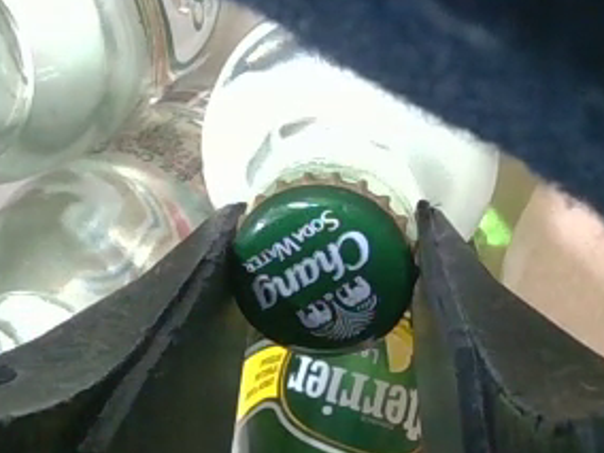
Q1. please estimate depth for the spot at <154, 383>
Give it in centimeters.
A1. 7.6 cm

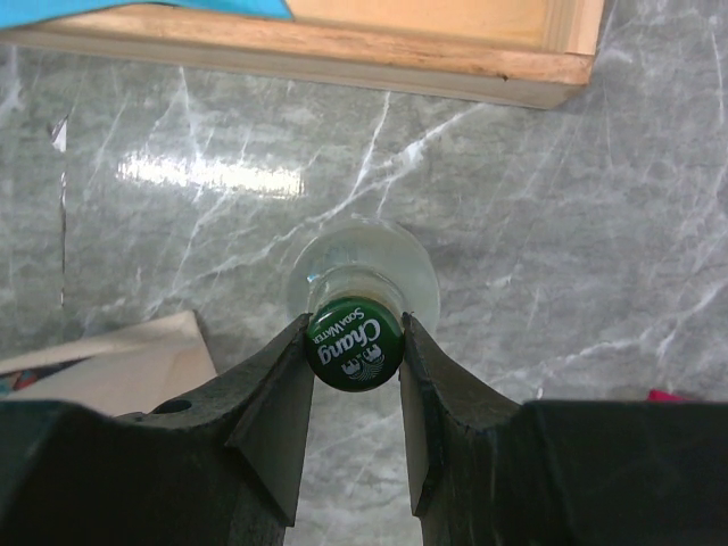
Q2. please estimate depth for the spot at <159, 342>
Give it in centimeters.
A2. 29.2 cm

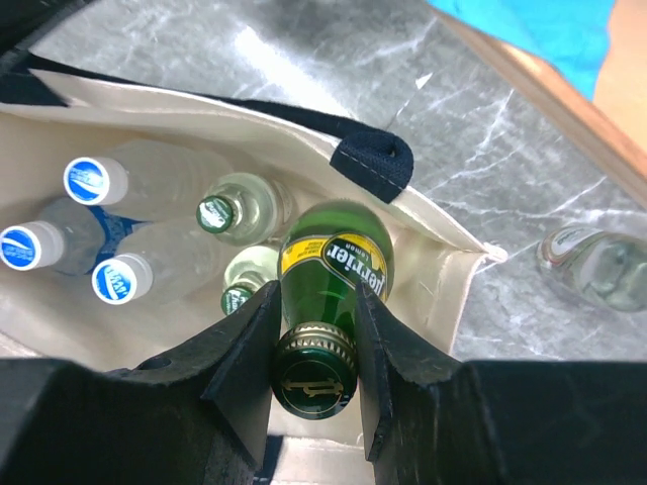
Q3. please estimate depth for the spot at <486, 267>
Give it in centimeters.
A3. 43.9 cm

